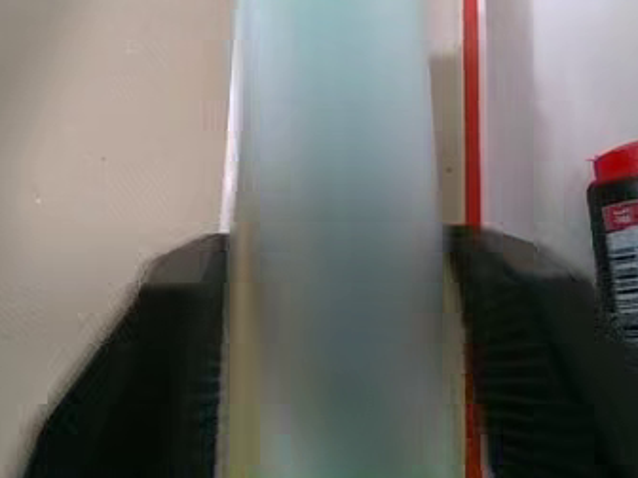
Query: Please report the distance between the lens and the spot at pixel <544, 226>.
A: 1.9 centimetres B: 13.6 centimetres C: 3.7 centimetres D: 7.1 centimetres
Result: B
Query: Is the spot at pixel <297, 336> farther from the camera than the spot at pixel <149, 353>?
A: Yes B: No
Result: A
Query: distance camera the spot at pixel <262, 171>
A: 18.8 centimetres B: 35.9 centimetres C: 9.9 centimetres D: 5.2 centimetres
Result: C
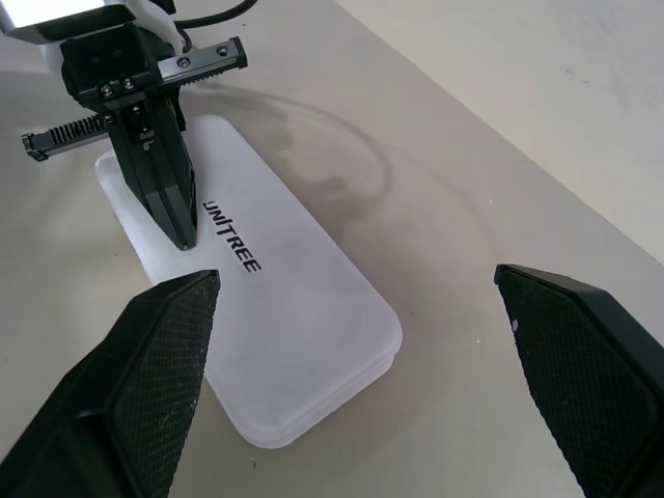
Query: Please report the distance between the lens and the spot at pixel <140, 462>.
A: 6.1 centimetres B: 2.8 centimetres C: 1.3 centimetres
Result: A
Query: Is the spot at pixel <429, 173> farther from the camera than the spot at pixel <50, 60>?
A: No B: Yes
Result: B
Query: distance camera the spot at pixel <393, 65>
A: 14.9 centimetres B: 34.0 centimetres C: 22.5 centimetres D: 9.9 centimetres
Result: B
